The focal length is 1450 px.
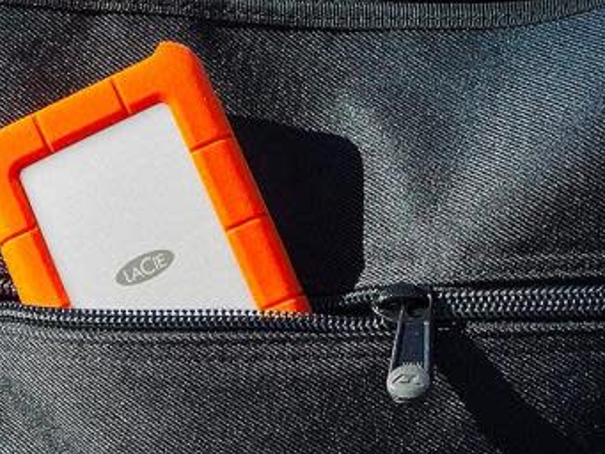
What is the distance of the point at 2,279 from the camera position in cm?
83

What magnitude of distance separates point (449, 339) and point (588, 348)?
76mm

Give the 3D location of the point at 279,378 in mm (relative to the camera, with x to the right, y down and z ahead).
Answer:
(-13, 83, 792)

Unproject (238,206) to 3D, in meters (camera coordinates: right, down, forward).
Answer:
(-0.04, -0.01, 0.81)

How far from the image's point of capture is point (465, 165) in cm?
82

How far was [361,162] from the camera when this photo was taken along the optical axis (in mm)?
834

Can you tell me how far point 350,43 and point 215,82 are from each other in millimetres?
83

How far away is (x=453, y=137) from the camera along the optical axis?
830mm

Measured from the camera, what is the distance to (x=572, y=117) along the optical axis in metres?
0.82

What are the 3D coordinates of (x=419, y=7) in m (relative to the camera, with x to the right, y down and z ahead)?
(0.07, -0.13, 0.86)

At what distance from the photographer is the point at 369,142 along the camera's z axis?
834 millimetres

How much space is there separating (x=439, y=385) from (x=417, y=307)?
0.04m

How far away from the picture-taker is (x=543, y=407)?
809 mm

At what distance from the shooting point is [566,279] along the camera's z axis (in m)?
0.82

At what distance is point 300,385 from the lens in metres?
0.79

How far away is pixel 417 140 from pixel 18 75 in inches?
9.1

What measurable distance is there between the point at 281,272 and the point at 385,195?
0.25 ft

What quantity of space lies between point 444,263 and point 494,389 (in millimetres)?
74
